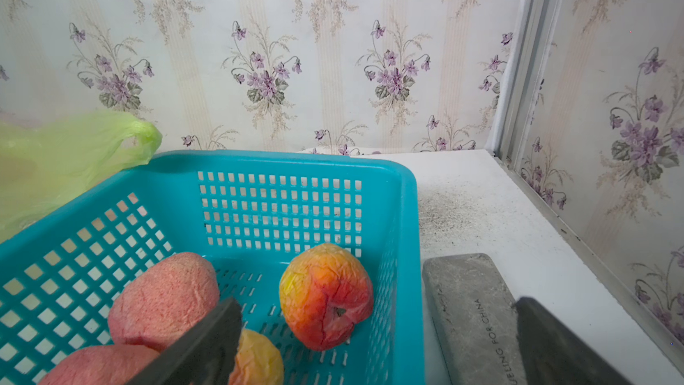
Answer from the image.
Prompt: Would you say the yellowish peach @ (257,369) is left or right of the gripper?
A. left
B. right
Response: A.

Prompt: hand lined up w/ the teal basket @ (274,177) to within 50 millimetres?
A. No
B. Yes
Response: A.

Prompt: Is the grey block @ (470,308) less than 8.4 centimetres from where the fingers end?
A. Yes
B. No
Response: B.

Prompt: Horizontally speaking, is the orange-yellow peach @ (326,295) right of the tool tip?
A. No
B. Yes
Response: A.

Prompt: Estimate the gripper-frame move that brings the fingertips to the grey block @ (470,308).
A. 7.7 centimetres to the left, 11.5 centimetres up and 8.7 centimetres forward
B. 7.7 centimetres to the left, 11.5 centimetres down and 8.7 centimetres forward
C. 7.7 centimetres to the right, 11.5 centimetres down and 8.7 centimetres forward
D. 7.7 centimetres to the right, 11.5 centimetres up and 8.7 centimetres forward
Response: C.

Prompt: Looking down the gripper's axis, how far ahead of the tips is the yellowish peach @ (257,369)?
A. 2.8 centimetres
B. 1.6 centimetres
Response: A.

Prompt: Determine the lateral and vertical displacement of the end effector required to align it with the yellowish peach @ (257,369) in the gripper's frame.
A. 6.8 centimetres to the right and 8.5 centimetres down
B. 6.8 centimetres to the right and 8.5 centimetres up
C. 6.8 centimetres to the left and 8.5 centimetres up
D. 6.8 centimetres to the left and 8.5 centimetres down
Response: D.

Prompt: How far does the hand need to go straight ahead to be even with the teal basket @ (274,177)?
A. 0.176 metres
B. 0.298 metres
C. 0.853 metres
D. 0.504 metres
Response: A.

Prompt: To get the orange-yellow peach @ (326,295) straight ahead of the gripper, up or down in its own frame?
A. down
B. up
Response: A.

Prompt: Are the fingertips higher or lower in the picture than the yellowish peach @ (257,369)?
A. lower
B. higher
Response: B.

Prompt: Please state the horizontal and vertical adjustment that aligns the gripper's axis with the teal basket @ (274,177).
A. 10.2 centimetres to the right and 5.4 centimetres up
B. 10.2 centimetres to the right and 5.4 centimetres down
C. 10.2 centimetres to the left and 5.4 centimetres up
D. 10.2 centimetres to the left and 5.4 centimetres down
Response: D.

